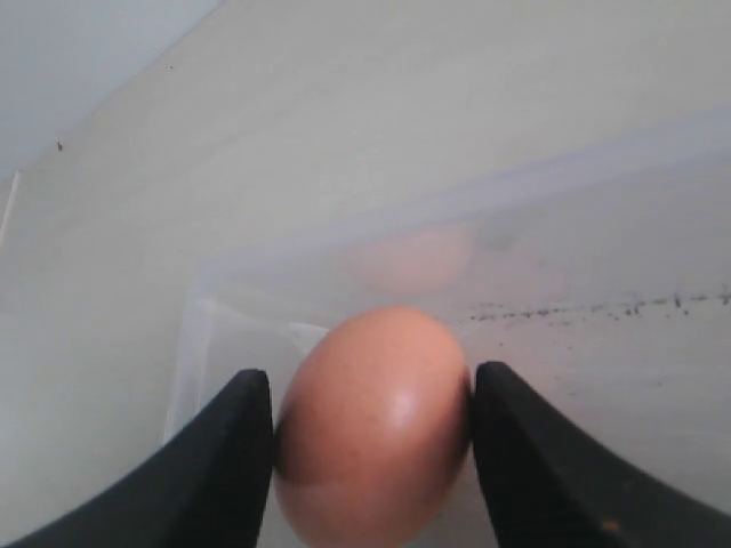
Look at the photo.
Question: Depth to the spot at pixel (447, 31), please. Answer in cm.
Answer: 20.7 centimeters

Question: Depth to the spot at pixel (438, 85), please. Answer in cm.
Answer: 20.1 centimeters

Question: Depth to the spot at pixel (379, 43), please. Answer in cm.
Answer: 23.2 centimeters

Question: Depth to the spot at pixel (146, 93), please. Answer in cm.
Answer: 39.4 centimeters

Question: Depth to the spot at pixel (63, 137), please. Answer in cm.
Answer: 49.4 centimeters

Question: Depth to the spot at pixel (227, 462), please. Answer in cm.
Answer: 8.8 centimeters

